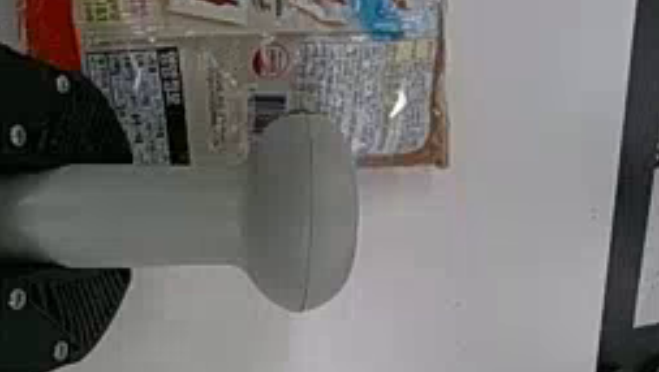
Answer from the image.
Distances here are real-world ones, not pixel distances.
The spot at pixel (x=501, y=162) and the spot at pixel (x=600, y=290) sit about 189mm from each other.
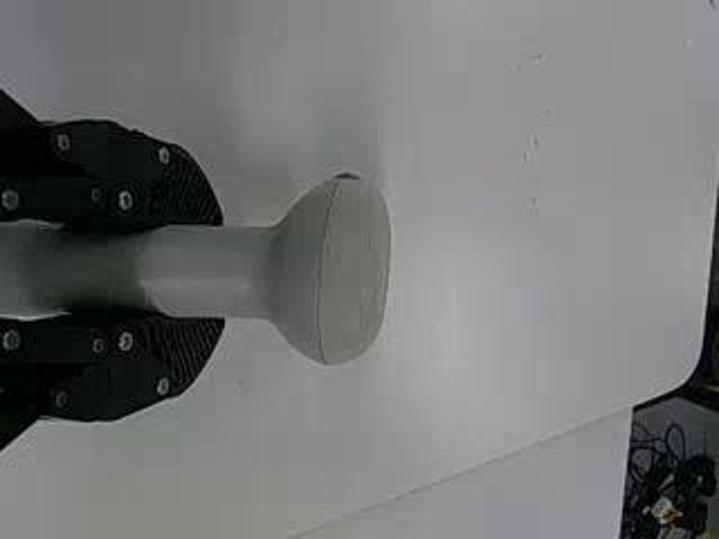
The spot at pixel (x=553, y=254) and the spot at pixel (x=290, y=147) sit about 197mm from each other.
